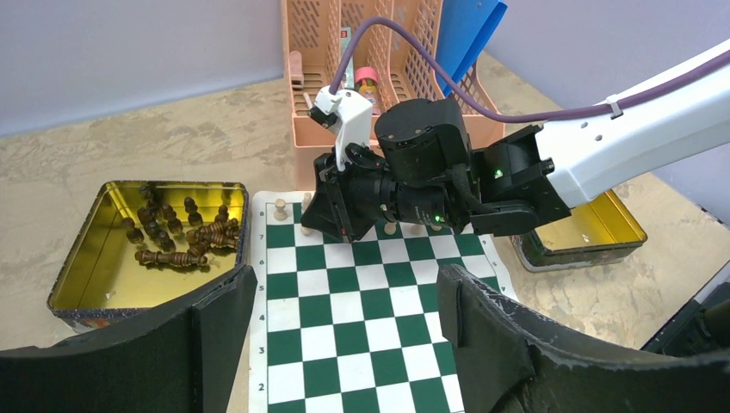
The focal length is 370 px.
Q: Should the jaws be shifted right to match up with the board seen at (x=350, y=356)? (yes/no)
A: no
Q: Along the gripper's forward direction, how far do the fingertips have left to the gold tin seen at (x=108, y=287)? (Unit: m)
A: 0.132
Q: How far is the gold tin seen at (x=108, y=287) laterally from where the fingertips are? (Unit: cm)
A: 28.8 to the left
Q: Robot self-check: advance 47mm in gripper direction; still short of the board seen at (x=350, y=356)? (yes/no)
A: yes
